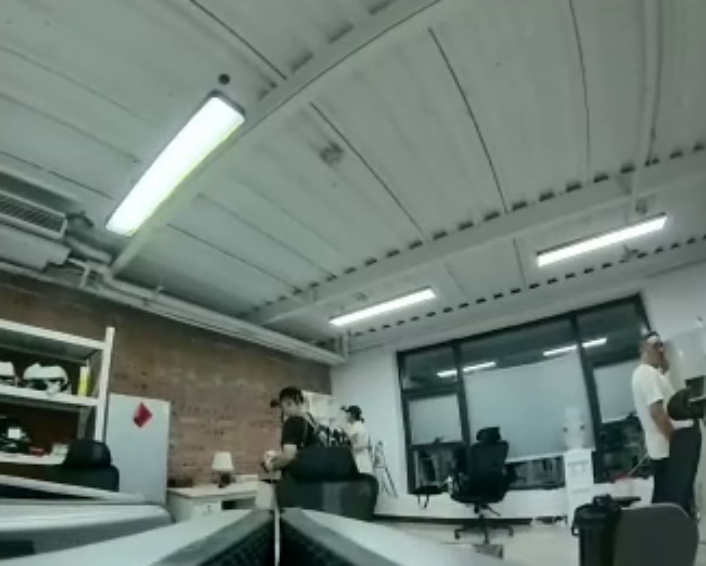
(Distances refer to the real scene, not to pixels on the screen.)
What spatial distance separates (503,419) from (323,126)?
419.5cm

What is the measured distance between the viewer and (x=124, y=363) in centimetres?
265.5

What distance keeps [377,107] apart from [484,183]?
111.0 centimetres

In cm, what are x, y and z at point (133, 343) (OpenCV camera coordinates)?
(-223.6, 55.9, 281.0)

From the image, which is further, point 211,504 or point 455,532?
point 455,532

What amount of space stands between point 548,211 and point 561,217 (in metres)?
0.121

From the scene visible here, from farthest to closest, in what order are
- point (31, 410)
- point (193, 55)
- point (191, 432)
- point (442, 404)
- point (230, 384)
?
point (442, 404) → point (230, 384) → point (191, 432) → point (31, 410) → point (193, 55)

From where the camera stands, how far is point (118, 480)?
158.2 cm

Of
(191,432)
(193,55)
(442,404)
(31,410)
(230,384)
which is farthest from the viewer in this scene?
(442,404)

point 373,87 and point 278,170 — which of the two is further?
point 278,170

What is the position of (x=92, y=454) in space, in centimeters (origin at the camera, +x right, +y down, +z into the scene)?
(-169.5, 108.6, 150.5)

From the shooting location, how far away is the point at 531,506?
3321 millimetres

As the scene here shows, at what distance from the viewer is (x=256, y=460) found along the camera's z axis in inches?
140.26

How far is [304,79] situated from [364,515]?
83.77 inches

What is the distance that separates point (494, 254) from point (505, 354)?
175.9 cm

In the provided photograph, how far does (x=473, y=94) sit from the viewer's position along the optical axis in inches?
75.68

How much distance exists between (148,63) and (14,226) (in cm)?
170.6

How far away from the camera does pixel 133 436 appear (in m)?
1.941

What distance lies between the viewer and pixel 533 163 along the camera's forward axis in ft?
8.000

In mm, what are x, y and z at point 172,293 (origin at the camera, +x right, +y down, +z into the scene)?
(-2201, 72, 3621)

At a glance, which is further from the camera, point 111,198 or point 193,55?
point 111,198

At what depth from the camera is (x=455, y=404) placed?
459.8 centimetres

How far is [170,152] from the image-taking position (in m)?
1.511
